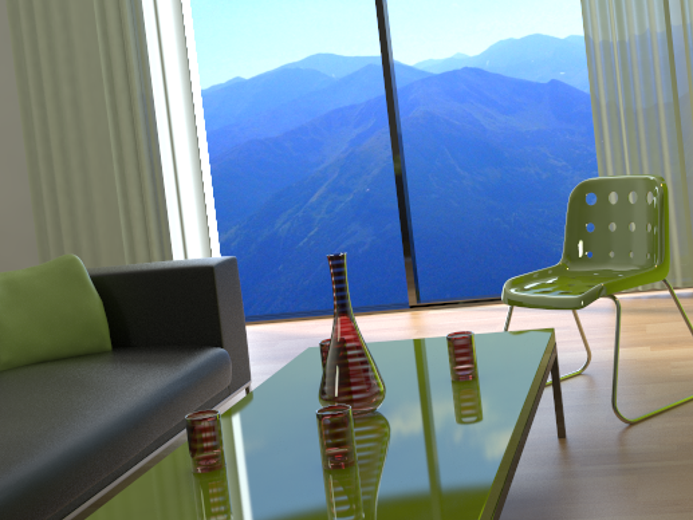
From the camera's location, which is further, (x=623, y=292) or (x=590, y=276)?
(x=623, y=292)

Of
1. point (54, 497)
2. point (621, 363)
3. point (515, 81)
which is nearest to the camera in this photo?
point (54, 497)

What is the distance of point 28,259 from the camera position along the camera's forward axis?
23.0 feet

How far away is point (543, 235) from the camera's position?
1243 centimetres

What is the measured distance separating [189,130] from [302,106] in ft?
19.9

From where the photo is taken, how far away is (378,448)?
2664 mm

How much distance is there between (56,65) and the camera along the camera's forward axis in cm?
666

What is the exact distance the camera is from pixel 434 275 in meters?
12.7

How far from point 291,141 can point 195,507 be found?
10235mm

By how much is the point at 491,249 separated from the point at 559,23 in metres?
2.49

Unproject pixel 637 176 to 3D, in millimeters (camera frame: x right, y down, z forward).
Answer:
(1042, -297, 4182)

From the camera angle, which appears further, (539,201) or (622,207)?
(539,201)

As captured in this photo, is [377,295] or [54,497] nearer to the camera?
[54,497]

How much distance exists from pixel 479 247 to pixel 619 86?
673cm

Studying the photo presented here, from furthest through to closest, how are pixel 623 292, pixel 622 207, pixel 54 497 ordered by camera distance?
pixel 623 292 → pixel 622 207 → pixel 54 497

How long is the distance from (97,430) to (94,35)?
3755 millimetres

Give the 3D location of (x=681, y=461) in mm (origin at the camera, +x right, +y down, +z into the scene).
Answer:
(953, 576, 3362)

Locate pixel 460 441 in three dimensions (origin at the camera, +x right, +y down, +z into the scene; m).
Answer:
(0.25, 0.40, 2.63)

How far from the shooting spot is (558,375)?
373cm

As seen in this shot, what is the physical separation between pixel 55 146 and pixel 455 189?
21.1 feet

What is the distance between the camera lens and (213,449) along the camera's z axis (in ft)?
8.75

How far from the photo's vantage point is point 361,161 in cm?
1259

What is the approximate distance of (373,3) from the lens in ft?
40.6
